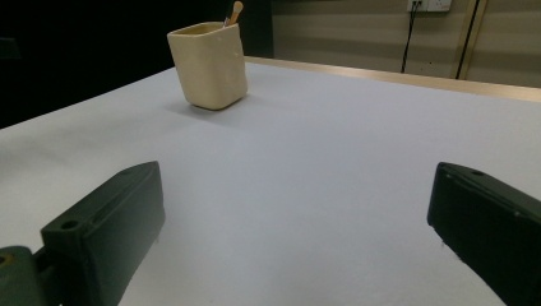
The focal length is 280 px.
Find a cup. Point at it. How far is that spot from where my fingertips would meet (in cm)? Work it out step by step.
Where the fingertips would meet: at (291, 174), depth ≈ 11.2 cm
Cup: at (206, 45), depth ≈ 35.9 cm
Ahead = object depth - fingertip depth = 35.9 - 11.2 = 24.7 cm
Right of the fingertips ≈ -9.1 cm
Down from the fingertips ≈ -14.9 cm
Straight-line distance = √(ahead² + right² + down²) = √(24.7² + (-9.1)² + (-14.9)²) = 30.2 cm
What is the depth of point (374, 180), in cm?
25.3
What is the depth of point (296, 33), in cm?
162.5
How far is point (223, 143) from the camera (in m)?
0.34
